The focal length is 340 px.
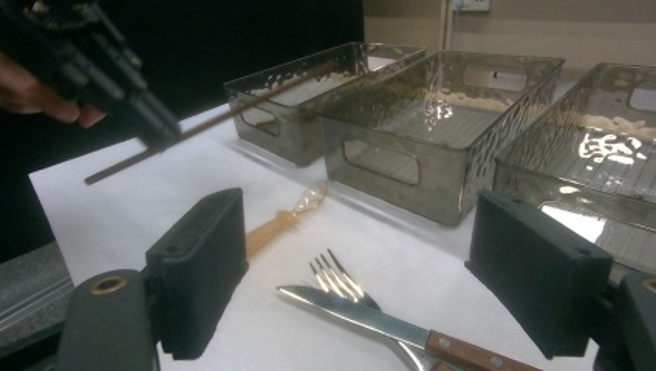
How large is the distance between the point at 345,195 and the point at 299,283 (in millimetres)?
116

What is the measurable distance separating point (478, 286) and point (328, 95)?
0.25 m

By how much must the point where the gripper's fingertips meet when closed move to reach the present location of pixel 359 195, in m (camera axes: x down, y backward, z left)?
(0.001, -0.227, -0.024)

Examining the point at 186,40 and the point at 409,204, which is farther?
the point at 186,40

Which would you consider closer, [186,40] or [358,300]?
[358,300]

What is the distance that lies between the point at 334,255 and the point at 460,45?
1535 mm

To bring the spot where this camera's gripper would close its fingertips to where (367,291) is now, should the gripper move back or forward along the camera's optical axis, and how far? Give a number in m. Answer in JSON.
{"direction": "forward", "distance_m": 0.130}

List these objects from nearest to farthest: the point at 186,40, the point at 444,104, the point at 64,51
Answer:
the point at 64,51 → the point at 444,104 → the point at 186,40

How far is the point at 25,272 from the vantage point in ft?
4.05

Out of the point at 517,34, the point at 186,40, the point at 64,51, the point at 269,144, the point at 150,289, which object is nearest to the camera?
the point at 150,289

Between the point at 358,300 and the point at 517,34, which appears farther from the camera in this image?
the point at 517,34

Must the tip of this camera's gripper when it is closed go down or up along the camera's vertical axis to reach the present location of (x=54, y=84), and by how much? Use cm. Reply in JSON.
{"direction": "up", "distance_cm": 7.3}

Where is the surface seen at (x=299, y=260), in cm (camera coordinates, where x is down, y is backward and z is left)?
(6.0, -27.5, 2.2)

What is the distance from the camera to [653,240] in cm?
24.8

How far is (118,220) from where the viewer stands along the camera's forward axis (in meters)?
0.35

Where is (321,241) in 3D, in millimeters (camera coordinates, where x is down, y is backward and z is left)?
(48, -290, 5)

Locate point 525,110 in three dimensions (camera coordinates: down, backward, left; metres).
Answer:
(-0.074, -0.325, -0.193)

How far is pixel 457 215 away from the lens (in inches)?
10.86

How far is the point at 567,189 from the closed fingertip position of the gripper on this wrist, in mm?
155

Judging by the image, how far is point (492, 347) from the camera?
198 mm

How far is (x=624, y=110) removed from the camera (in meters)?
0.36

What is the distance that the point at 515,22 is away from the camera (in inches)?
51.55

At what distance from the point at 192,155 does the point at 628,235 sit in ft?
1.53

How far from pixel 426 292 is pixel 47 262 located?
155.2 cm

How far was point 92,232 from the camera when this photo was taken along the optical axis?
339 millimetres

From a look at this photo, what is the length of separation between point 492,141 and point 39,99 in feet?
1.08

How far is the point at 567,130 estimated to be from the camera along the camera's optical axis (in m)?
0.35
